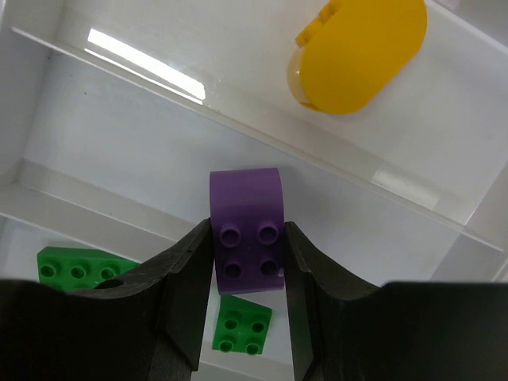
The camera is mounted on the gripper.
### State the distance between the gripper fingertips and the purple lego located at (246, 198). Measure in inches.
The purple lego sits 0.9 inches from the gripper's fingertips.

